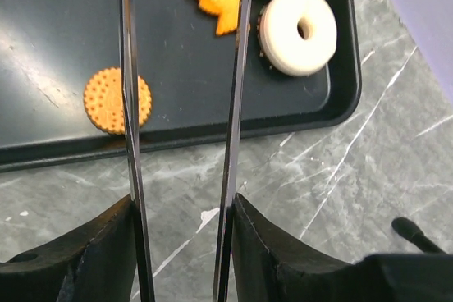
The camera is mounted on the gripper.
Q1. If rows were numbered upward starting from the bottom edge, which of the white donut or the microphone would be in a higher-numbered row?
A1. the white donut

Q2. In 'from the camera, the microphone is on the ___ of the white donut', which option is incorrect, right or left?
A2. left

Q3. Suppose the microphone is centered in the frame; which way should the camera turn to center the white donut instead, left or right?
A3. left

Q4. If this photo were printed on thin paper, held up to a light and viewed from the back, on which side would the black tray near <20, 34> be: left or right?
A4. right

